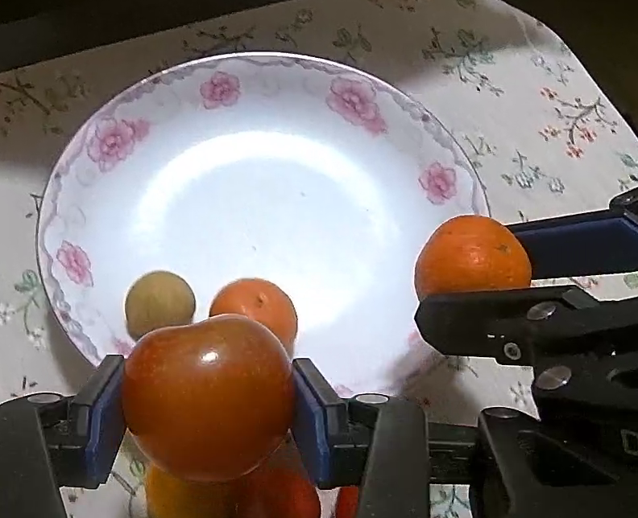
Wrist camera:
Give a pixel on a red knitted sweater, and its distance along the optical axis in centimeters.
I'd need a view that shows the red knitted sweater, and this one doesn't.
Tell which is farther away: the point at (50, 276) or the white floral plate at (384, 108). Answer in a sentence.
Checking the point at (50, 276) against the white floral plate at (384, 108), the farther from the camera turns out to be the white floral plate at (384, 108).
